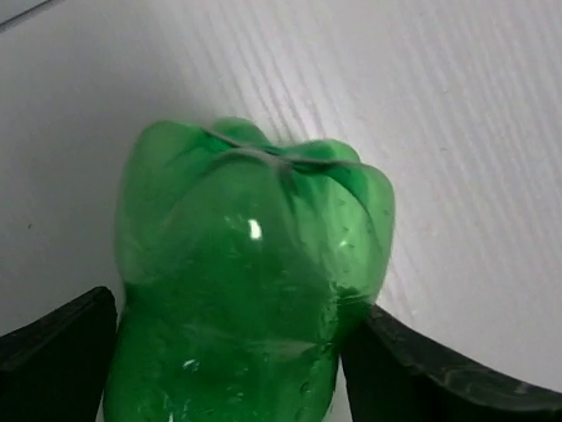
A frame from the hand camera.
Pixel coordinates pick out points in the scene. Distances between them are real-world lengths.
the spot at pixel (357, 284)–the spot at pixel (89, 293) distance: 0.07 m
depth order the spot at pixel (461, 78) vs the spot at pixel (237, 252) - farther: the spot at pixel (461, 78)
the spot at pixel (461, 78)–the spot at pixel (237, 252) distance: 0.10 m
the spot at pixel (362, 21) distance from lens: 0.15 m
